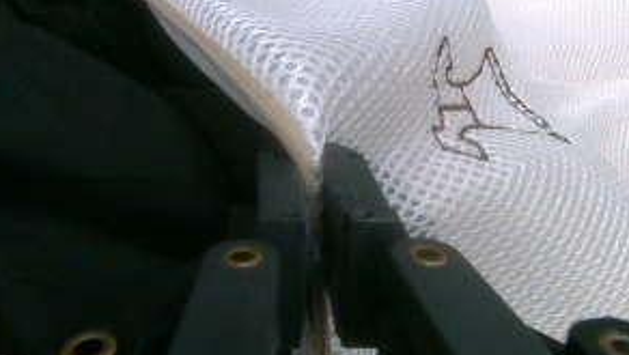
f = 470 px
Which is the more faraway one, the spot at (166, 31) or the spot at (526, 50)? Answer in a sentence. Depth comparison of the spot at (166, 31) and the spot at (526, 50): the farther is the spot at (526, 50).
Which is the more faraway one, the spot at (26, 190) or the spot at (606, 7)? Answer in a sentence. Depth comparison of the spot at (26, 190) and the spot at (606, 7): the farther is the spot at (606, 7).
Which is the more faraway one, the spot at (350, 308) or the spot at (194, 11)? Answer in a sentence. Depth comparison of the spot at (350, 308) and the spot at (194, 11): the farther is the spot at (194, 11).
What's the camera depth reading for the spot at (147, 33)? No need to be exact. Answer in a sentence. From the lens, the spot at (147, 33) is about 17 centimetres away.
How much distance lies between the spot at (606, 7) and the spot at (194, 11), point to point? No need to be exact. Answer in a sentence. The vector from the spot at (606, 7) to the spot at (194, 11) has a length of 30 centimetres.
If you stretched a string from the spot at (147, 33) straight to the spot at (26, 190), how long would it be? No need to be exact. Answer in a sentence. The Euclidean distance from the spot at (147, 33) to the spot at (26, 190) measures 7 centimetres.
